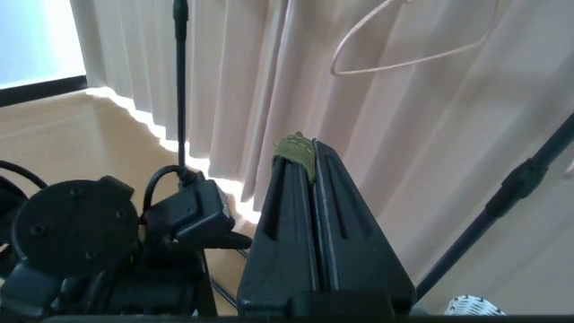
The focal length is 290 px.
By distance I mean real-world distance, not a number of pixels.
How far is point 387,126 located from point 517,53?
30.9 cm

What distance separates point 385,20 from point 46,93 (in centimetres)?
177.0

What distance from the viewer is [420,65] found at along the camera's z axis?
0.68 metres

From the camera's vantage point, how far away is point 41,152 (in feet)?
4.12

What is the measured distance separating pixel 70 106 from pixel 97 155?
446 millimetres

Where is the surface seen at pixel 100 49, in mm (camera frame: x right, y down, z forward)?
(-812, -500, 1272)

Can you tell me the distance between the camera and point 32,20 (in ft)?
4.65

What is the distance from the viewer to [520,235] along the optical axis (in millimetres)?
763

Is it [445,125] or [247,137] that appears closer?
[445,125]

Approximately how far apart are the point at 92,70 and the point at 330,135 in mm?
1208

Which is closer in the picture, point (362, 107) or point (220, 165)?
point (362, 107)

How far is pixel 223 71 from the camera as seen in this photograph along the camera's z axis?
92.4 centimetres

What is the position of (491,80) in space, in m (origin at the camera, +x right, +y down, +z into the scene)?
(0.447, -0.180, 0.628)

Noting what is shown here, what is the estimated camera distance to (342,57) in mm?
751

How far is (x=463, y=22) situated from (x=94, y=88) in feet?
5.14

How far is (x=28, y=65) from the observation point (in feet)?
5.10

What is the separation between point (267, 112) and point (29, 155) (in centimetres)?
107.2

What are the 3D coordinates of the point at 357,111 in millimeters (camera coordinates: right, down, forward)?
(199, -142, 807)

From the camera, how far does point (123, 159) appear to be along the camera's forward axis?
130.1cm

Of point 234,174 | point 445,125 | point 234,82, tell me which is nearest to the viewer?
point 445,125

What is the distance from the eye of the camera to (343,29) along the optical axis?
0.72 metres

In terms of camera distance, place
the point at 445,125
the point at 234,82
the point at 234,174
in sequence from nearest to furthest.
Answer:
1. the point at 445,125
2. the point at 234,82
3. the point at 234,174

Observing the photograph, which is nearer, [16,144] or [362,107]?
[362,107]
